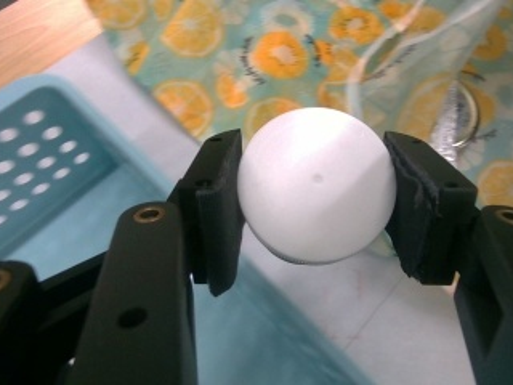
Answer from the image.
1. With the gripper opened to 0.02 meters, will the small white bottle near 316,193 fit between the fingers? Reply YES or NO.
NO
2. Depth reading at the small white bottle near 316,193?
0.076 meters
